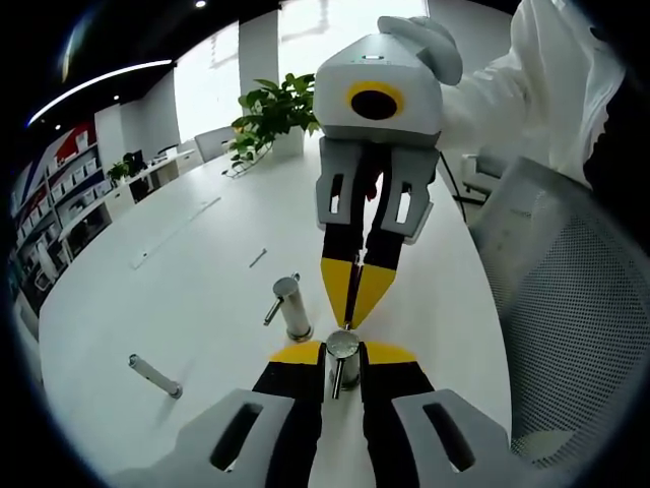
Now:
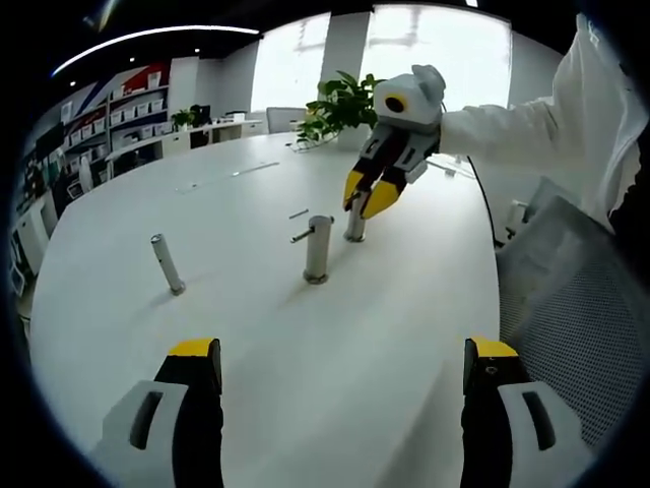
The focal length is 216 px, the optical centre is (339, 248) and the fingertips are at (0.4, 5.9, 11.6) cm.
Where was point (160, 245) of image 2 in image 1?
[141, 367]
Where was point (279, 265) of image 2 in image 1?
[256, 329]
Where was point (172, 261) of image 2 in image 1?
[158, 373]
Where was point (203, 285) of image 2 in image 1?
[195, 377]
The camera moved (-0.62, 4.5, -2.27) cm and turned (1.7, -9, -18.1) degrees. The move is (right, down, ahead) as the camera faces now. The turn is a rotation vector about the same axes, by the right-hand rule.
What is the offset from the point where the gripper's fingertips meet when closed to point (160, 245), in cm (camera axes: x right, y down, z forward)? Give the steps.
Same point in image 1: (141, 367)
Lens distortion: too large to triangulate
Depth by eye ≈ 13.7 cm
Right of the camera ≈ -15.3 cm
Down from the camera ≈ -0.2 cm
From the fingertips = (right, down, depth) - fingertips = (-15.3, -0.2, 13.7) - (0.4, 5.9, 11.6) = (-15.7, -6.1, 2.1) cm
Is that point where the fingertips would close? no
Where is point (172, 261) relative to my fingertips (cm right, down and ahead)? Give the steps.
Same point in image 1: (158, 373)
Lens distortion: too large to triangulate
Depth by eye ≈ 15.5 cm
Right of the camera ≈ -15.5 cm
Down from the camera ≈ 1.2 cm
From the fingertips = (right, down, depth) - fingertips = (-15.5, 1.2, 15.5) - (0.4, 5.9, 11.6) = (-15.9, -4.7, 3.9) cm
Is that point where the fingertips would close? no
